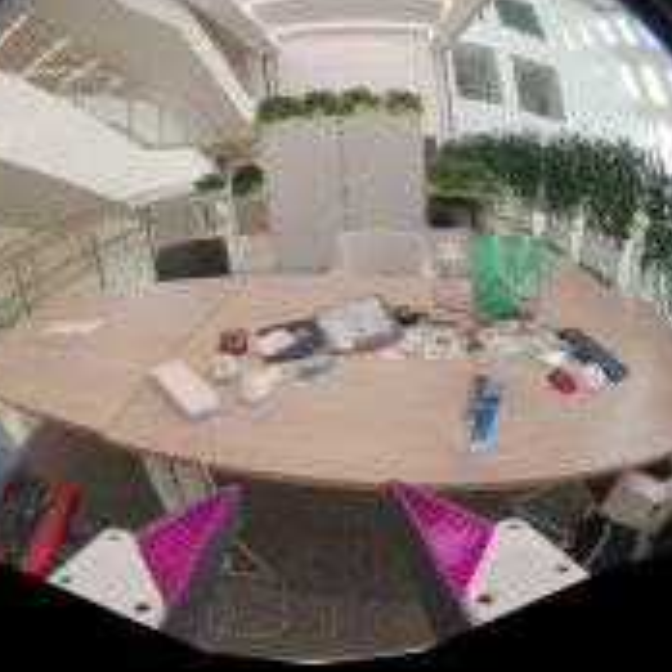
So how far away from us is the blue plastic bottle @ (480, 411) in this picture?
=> ~0.49 metres
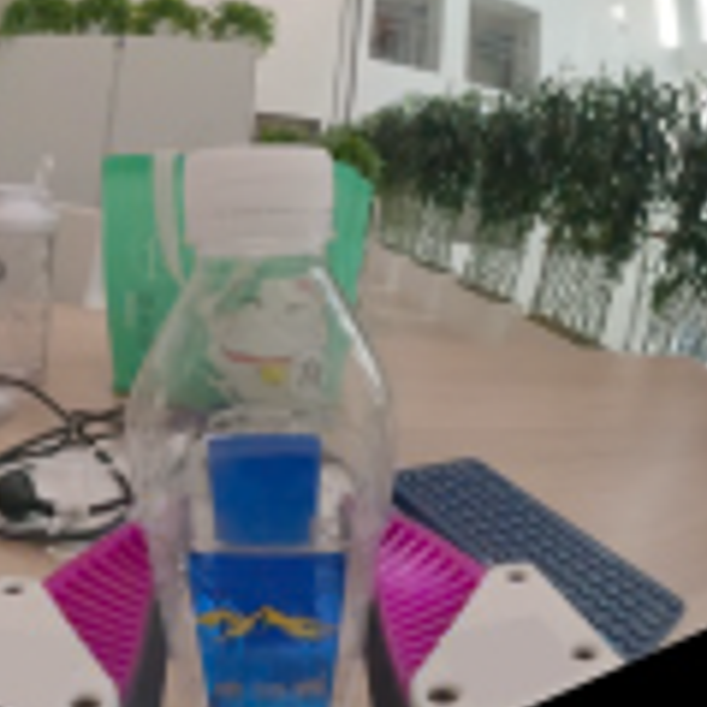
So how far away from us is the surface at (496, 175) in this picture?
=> ~3.35 metres
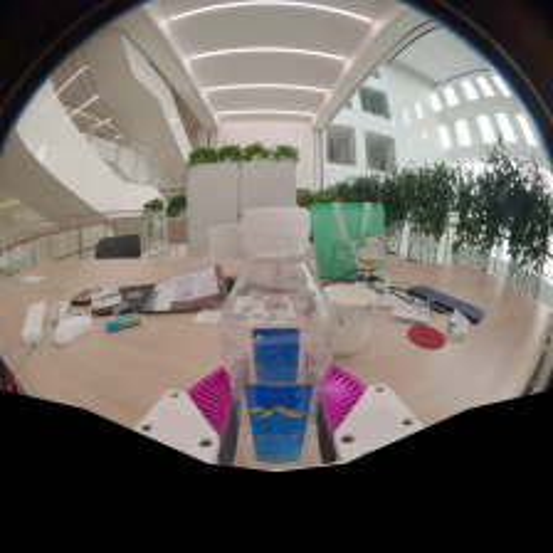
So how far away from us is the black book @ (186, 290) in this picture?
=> ~0.53 metres
